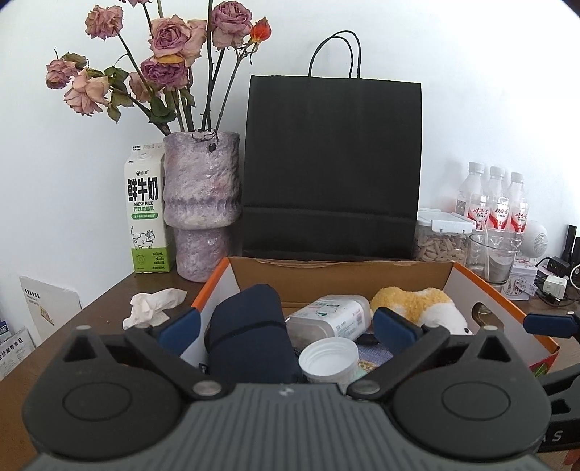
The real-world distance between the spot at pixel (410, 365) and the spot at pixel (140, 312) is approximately 326 mm.
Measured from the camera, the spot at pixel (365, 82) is 326 mm away.
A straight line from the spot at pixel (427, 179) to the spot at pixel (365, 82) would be 230 mm long.
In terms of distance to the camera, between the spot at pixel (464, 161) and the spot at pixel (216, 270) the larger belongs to the spot at pixel (464, 161).
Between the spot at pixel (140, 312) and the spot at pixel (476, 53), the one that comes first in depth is the spot at pixel (140, 312).
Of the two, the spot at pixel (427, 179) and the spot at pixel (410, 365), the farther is the spot at pixel (427, 179).
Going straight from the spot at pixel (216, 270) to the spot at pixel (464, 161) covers 491 mm.
